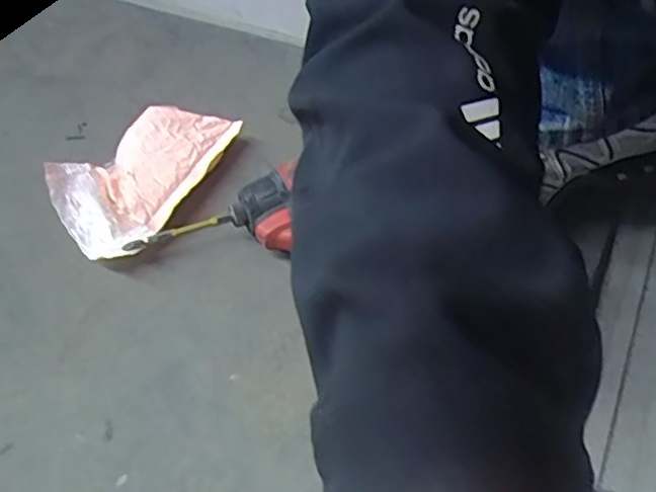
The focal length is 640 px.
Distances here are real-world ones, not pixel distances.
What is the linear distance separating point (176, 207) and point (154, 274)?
0.061m

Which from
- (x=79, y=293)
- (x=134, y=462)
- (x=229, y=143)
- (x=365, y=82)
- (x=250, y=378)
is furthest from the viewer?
(x=229, y=143)

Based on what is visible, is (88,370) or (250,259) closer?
(88,370)

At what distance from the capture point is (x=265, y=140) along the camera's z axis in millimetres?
643

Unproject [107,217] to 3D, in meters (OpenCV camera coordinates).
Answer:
(-0.186, -0.024, 0.538)

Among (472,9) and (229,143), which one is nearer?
(472,9)

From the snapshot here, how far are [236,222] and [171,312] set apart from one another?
86mm

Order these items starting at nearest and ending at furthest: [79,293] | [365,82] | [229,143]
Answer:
[365,82]
[79,293]
[229,143]

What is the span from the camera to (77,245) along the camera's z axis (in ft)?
1.731

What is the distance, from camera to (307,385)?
0.429 metres

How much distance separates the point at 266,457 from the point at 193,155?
293 mm

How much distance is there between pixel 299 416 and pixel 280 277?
0.126m

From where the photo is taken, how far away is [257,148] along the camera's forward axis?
25.04 inches

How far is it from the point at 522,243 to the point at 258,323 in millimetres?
330

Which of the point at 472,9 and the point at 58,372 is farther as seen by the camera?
the point at 58,372

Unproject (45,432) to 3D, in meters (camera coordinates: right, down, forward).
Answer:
(-0.181, 0.120, 0.409)

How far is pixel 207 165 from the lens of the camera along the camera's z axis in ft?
1.896

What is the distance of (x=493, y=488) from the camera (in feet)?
0.380

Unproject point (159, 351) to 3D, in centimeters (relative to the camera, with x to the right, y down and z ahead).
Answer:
(-12.1, 7.6, 45.8)

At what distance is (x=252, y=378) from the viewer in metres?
0.437

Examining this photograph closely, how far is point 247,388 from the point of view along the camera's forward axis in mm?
431

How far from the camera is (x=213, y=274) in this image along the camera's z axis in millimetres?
520

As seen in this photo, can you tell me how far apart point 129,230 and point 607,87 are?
1.258 feet
